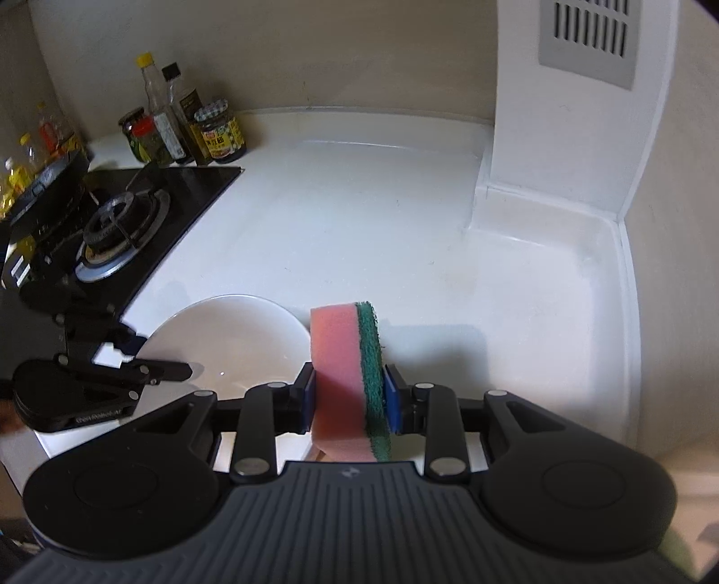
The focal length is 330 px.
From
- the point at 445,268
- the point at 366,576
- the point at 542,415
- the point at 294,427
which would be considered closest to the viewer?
the point at 366,576

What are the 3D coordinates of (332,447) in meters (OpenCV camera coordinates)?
(-0.009, 0.060, 0.129)

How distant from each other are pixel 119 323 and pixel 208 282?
0.14 m

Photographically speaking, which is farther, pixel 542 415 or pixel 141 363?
pixel 141 363

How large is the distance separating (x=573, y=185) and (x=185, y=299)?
0.41 m

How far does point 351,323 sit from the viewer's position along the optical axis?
148mm

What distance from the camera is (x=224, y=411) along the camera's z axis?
8.8 centimetres

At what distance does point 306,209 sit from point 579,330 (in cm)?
32.3

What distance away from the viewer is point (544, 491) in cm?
4.7

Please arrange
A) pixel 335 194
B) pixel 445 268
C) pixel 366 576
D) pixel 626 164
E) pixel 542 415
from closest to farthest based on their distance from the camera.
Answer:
pixel 366 576 < pixel 542 415 < pixel 626 164 < pixel 445 268 < pixel 335 194

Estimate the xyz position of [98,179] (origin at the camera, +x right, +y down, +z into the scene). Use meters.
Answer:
(-0.648, -0.308, 0.631)

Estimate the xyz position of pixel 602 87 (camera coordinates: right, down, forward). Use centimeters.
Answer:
(18.3, -15.8, 16.0)

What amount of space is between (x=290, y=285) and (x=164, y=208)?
290 millimetres

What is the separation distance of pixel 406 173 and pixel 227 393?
12.83 inches

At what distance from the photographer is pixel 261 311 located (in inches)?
9.00

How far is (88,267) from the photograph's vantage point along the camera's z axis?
0.40 metres

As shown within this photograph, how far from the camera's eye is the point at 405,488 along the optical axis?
0.05 m

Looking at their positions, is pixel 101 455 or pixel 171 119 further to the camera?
pixel 171 119

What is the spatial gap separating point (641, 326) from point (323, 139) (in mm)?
479

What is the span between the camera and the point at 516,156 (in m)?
0.25

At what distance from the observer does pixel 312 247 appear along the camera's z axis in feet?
1.16

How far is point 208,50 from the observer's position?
0.40 m

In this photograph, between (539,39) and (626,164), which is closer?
(539,39)
